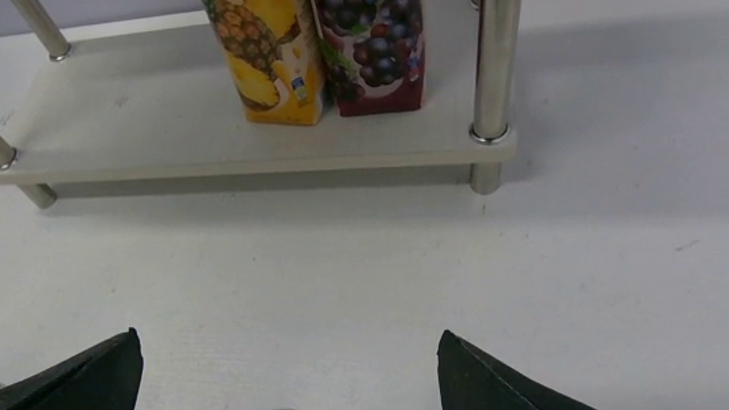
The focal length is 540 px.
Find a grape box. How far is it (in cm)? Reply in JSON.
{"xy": [365, 3], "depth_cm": 35.4}
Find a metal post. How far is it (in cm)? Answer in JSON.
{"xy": [40, 19], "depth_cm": 56.4}
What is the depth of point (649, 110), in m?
0.464
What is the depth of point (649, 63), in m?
0.489
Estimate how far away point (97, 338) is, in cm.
48.3
